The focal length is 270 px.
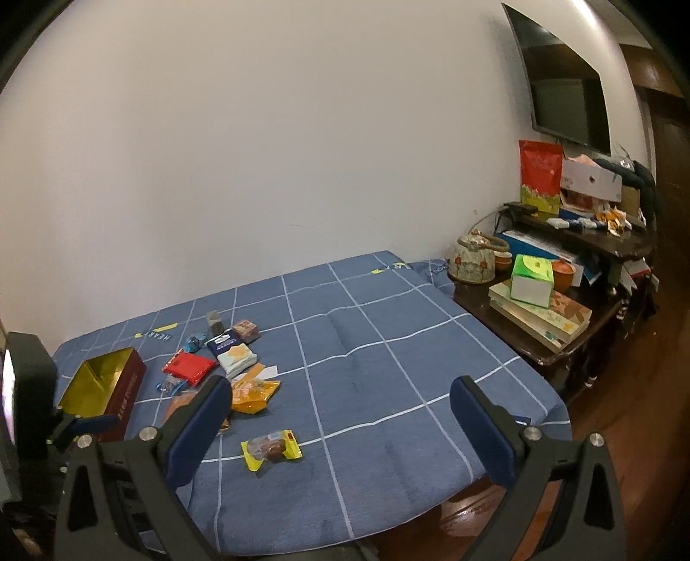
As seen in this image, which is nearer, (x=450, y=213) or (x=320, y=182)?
(x=320, y=182)

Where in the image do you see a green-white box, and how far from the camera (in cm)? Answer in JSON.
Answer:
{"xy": [530, 281], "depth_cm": 43.5}

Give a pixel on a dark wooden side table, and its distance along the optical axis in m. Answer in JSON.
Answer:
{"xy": [481, 305], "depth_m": 0.553}

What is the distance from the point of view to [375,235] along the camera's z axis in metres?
0.71

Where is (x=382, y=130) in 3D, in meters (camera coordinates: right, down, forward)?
(0.113, -0.439, 0.588)

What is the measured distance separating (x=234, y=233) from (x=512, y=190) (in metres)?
0.93

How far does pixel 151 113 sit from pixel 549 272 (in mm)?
1001

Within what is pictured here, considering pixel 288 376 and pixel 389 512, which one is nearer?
pixel 389 512

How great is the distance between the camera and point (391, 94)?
0.54 meters

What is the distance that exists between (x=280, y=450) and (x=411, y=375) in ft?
0.62

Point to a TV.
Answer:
(560, 82)

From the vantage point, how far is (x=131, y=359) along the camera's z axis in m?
0.37

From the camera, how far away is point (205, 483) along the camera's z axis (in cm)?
21.2

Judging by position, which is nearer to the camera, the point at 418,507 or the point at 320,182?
the point at 418,507

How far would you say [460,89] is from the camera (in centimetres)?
56.3

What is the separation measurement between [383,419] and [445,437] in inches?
2.92

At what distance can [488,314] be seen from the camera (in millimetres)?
522

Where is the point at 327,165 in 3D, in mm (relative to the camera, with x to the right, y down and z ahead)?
(-31, -329, 599)

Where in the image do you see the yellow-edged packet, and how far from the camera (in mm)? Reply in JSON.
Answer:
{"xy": [271, 449], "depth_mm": 236}

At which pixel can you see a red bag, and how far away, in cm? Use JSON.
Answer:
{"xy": [541, 171], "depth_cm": 65.2}

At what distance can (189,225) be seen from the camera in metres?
0.57

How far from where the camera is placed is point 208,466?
23.3 centimetres

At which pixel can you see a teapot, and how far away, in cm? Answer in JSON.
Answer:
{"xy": [472, 259], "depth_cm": 61.3}
